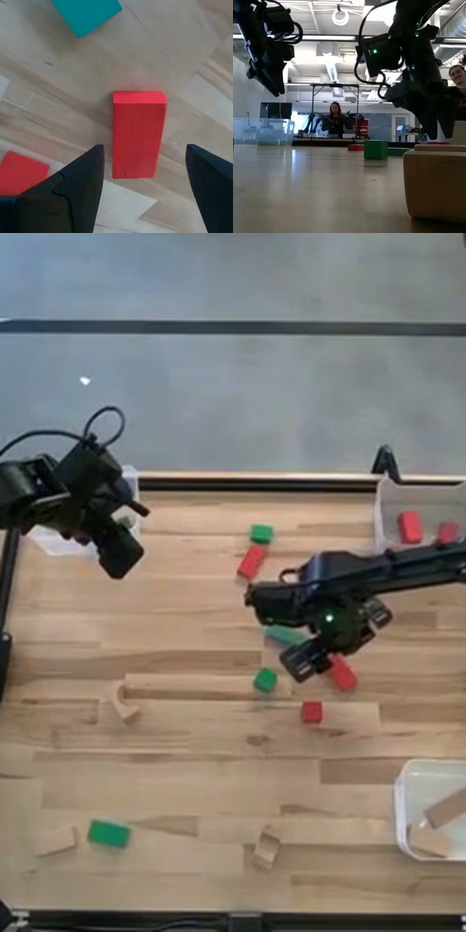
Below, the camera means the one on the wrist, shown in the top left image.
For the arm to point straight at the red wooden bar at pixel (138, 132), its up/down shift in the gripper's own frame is 0.3 cm up.
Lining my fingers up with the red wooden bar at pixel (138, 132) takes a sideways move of 0.4 cm to the left.
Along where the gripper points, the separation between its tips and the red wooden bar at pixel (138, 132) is 1.9 cm.
